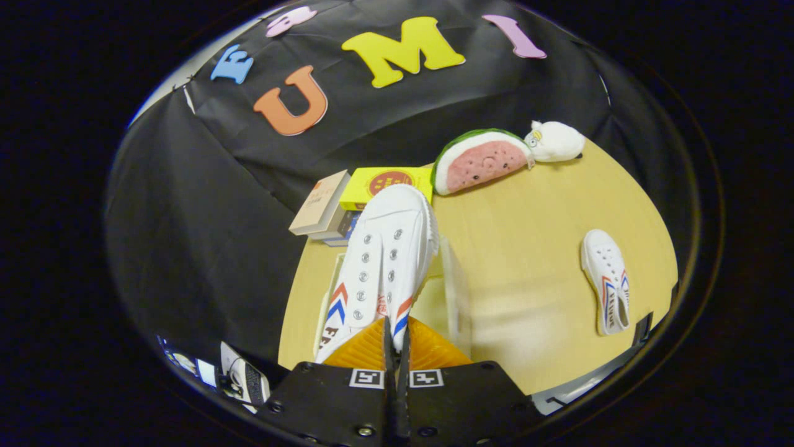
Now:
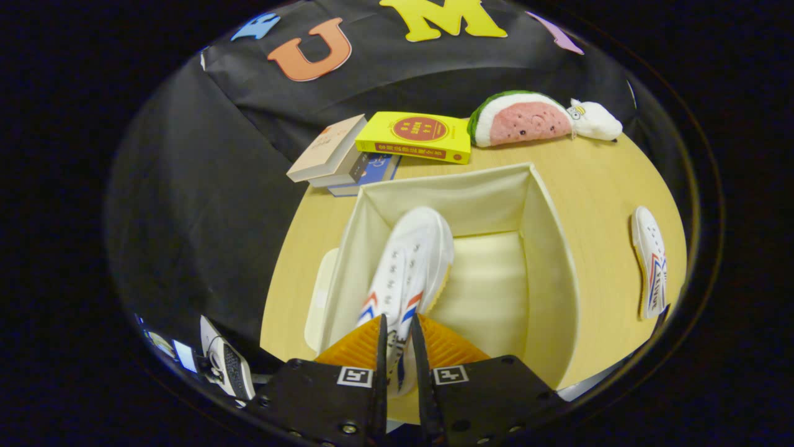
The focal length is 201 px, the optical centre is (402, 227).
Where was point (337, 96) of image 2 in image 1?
[322, 151]
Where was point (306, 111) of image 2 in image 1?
[298, 164]
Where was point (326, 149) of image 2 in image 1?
[318, 208]
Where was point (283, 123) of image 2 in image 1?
[279, 174]
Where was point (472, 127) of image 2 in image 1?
[433, 177]
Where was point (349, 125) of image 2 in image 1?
[335, 183]
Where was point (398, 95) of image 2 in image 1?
[375, 144]
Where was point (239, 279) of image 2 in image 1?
[255, 312]
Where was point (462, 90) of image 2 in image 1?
[429, 134]
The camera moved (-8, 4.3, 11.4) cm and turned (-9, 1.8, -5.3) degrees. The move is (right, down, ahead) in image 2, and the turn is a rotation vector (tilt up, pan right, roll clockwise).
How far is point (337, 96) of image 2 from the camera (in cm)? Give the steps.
Match in image 1: (322, 151)
Lens distortion: too large to triangulate
Depth ≈ 54.4 cm
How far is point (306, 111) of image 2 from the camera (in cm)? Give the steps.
Match in image 1: (298, 164)
Lens distortion: too large to triangulate
Depth ≈ 58.6 cm
